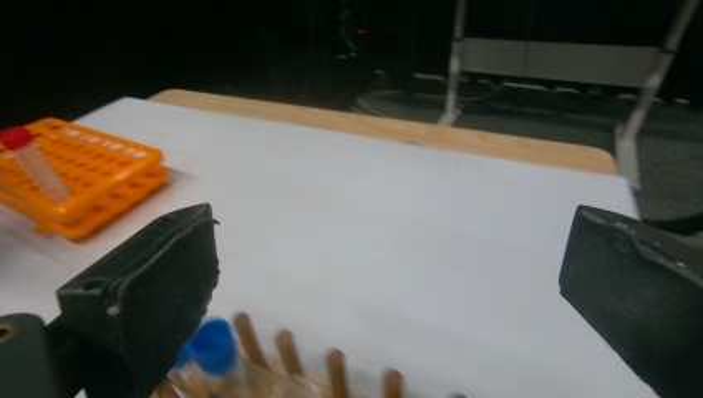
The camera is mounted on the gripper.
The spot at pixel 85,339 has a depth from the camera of 6 centimetres.
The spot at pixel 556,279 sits 29 centimetres from the camera.
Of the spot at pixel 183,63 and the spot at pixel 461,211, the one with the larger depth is the spot at pixel 183,63.
